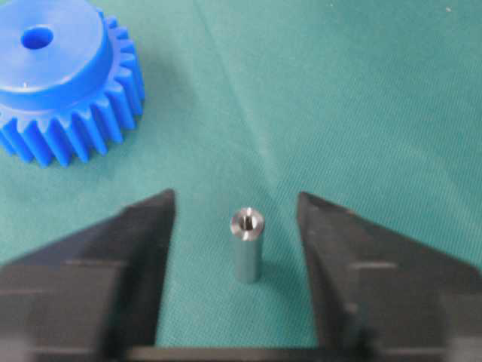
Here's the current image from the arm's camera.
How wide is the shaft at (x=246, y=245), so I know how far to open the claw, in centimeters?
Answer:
In reality, the shaft at (x=246, y=245) is 1.0 cm wide.
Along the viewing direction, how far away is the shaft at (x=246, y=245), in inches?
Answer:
The camera sees the shaft at (x=246, y=245) at a depth of 6.8 in.
